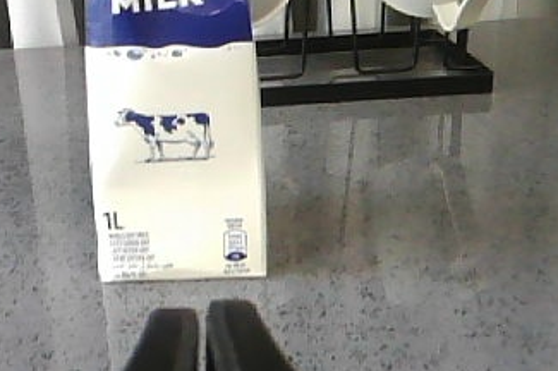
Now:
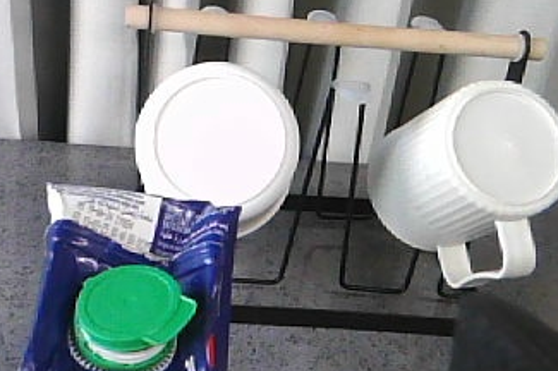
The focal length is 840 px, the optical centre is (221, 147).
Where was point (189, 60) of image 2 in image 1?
out of view
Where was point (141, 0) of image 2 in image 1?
out of view
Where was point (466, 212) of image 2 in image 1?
out of view
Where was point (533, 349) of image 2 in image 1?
on the gripper
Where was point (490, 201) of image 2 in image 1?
out of view
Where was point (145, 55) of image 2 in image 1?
out of view
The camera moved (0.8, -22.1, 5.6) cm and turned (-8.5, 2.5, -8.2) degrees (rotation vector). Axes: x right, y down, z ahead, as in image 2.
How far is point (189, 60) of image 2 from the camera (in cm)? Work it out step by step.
Match in image 1: out of view, so can't triangulate
Depth by eye ~ 62.1 cm
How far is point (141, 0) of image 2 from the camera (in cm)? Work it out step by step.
Match in image 1: out of view, so can't triangulate
Depth by eye ~ 63.8 cm
